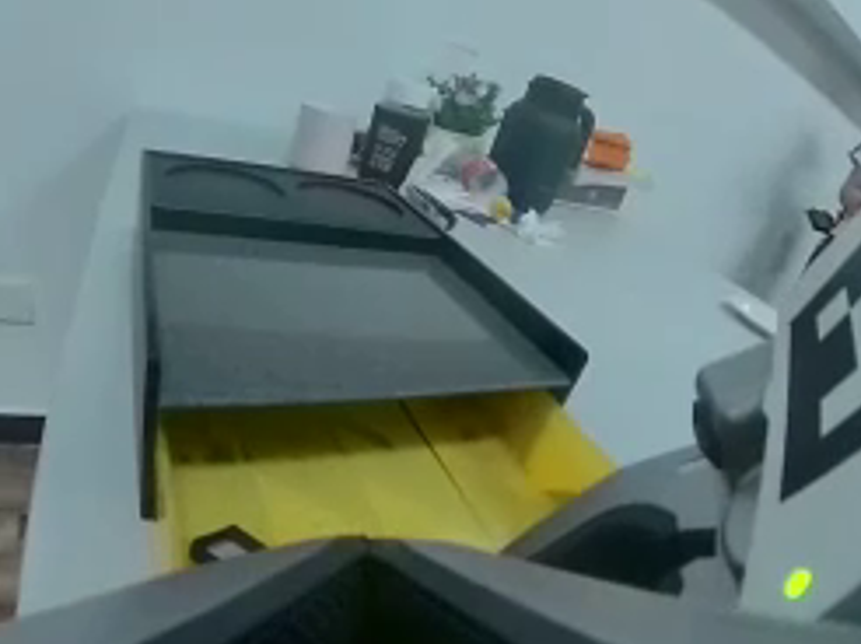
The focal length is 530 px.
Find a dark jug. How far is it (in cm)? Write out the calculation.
Pixel: (547, 127)
Edges: (502, 128), (577, 166)
Span in pixels = sqrt((577 - 502)^2 + (166 - 128)^2) = 84 px
Actual span ≈ 14.1 cm
Depth = focal length * actual span / span in pixels = 530 * 14.1 / 84 = 89.0 cm
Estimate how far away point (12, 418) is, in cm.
103.9
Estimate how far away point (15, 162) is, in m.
0.823
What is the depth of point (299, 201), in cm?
36.1
